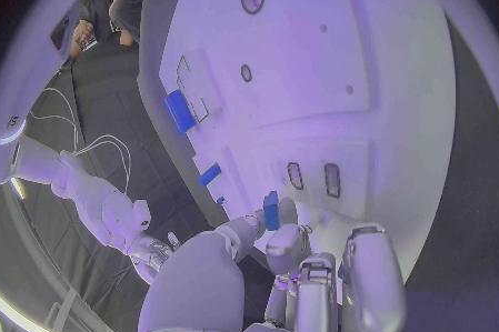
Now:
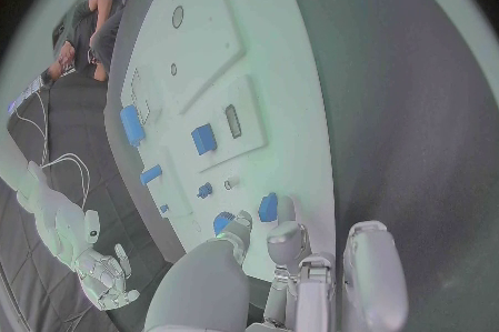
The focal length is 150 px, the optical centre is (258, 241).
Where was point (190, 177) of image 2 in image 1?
[258, 189]
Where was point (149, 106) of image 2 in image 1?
[207, 106]
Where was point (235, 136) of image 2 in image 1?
[330, 194]
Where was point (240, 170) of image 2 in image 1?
[324, 216]
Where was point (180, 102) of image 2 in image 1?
[256, 118]
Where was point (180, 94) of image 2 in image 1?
[256, 109]
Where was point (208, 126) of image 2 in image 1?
[296, 165]
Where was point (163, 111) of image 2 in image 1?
[226, 113]
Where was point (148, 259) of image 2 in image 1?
[189, 217]
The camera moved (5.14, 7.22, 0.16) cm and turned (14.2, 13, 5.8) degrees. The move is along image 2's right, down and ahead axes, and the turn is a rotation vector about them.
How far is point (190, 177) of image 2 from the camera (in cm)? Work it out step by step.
Same point in image 1: (258, 189)
Lens distortion: too large to triangulate
Estimated depth: about 20.2 cm
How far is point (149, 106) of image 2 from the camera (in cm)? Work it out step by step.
Same point in image 1: (207, 106)
Lens distortion: too large to triangulate
Estimated depth: about 14.3 cm
